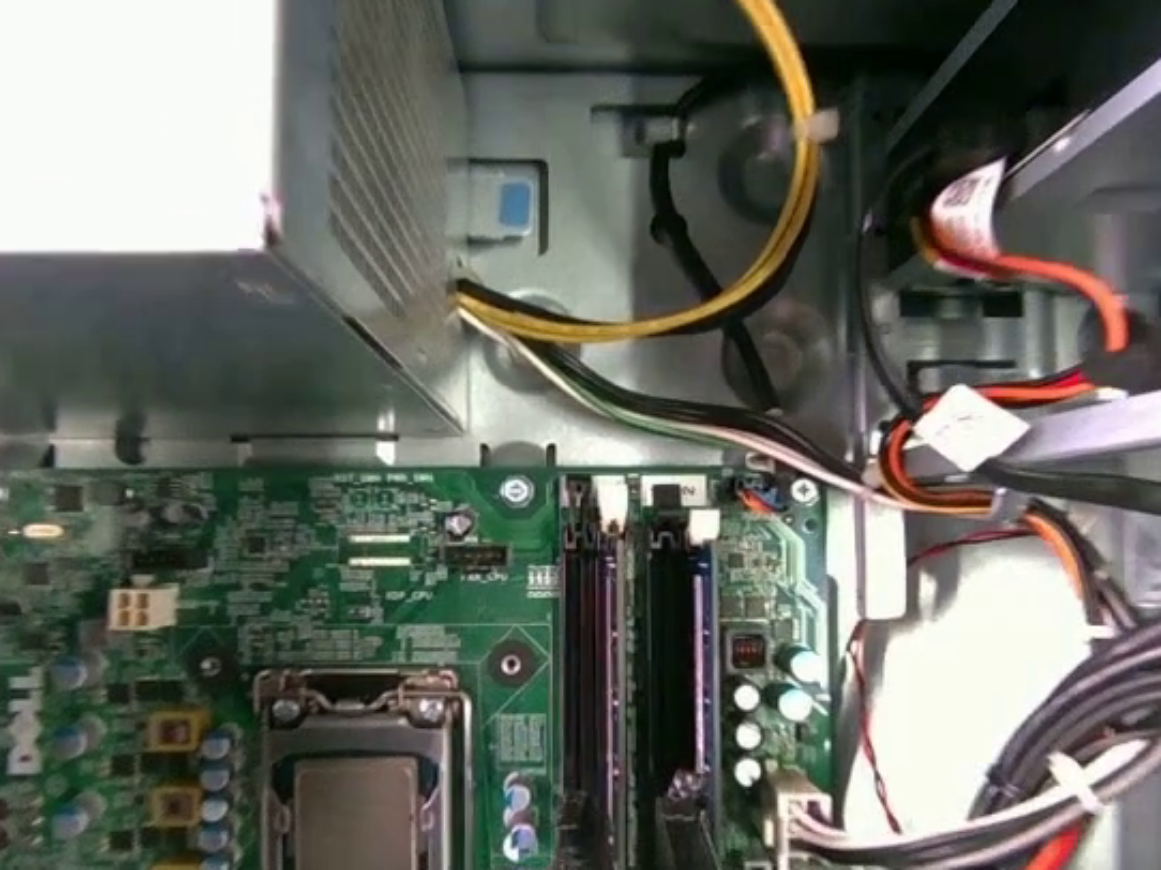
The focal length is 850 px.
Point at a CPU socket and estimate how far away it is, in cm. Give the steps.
Position in the image: (356, 813)
Edge pixels: (263, 805), (472, 796)
Span in pixels = √((472 − 263)² + (805 − 796)²) = 209 px
True span ≈ 5.1 cm
Distance from the camera = focal length × true span ÷ span in pixels = 850 × 5.1 ÷ 209 = 20.7 cm
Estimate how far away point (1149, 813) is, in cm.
23.2
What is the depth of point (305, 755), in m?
0.207
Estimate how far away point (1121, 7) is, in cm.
12.9
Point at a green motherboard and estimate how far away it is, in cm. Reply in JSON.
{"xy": [219, 596], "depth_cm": 21.3}
